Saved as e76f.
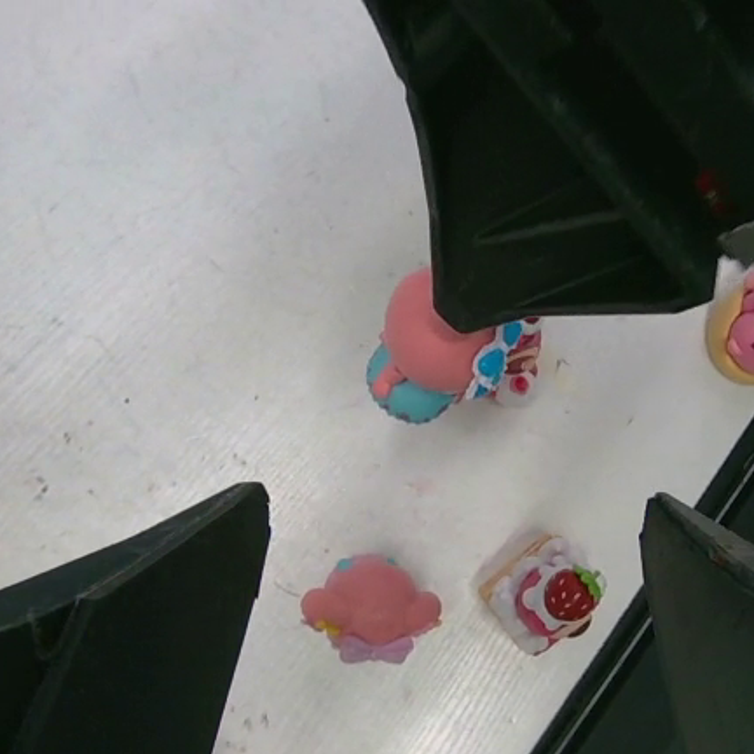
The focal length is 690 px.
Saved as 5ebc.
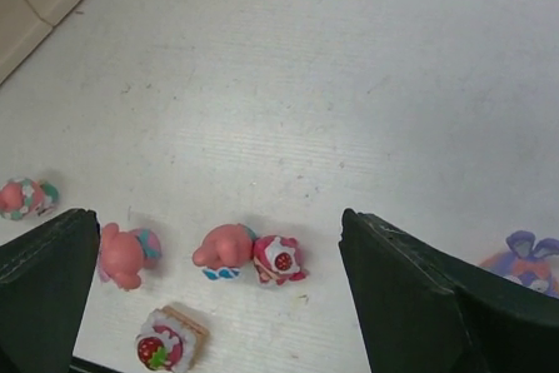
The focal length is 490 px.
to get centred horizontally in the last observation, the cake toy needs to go right.
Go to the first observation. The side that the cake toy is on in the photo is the right.
